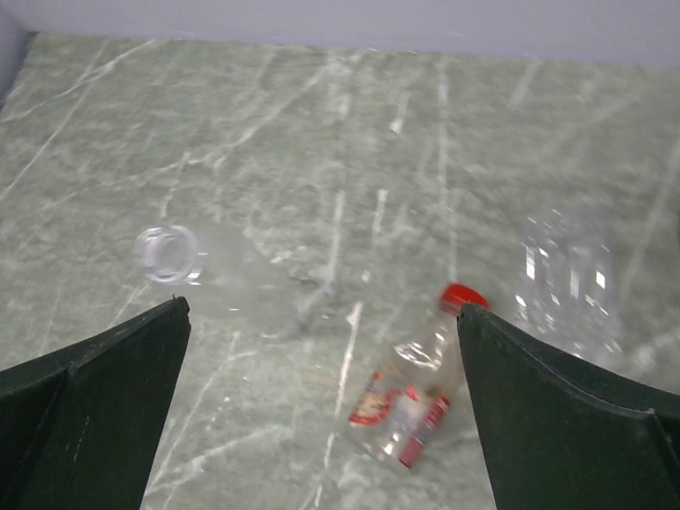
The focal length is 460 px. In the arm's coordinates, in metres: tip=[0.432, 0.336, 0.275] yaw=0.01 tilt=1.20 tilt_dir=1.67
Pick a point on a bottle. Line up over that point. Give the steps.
Bottle: pixel (415, 381)
Spot straight below the gripper: (400, 365)
Gap right in the picture ≈ 0.011 m
Gap up in the picture ≈ -0.012 m
Picture right, in the arm's axes = (cos(yaw), sin(yaw)) = (cos(0.01), sin(0.01)) = (1.000, 0.010)
Picture up, in the arm's axes = (-sin(yaw), cos(yaw)) = (-0.010, 1.000)
Move = gap right × picture right + gap up × picture up = 0.011 × (1.000, 0.010) + (-0.012) × (-0.010, 1.000) = (0.011, -0.012) m
New position = tip + move = (0.432, 0.336) + (0.011, -0.012) = (0.443, 0.324) m
Distance to move = √(0.011² + (-0.012)²) = 0.016 m
Lined up already (within 0.02 m)? 0.016 < 0.02, so yes
